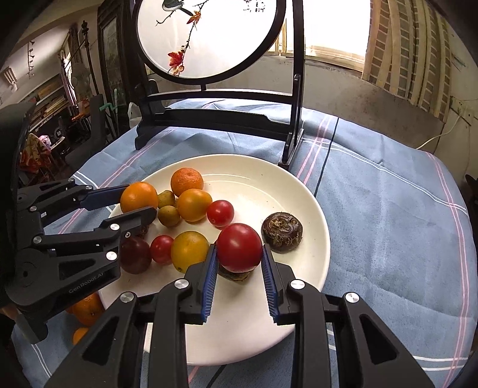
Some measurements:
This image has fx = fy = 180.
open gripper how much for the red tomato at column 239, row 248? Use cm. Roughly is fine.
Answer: 3 centimetres or so.
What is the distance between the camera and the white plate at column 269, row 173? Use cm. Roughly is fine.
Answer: It's about 23 centimetres away.
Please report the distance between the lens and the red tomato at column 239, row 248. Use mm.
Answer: The depth is 109 millimetres.
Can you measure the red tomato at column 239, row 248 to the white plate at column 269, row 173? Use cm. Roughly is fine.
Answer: approx 15 centimetres
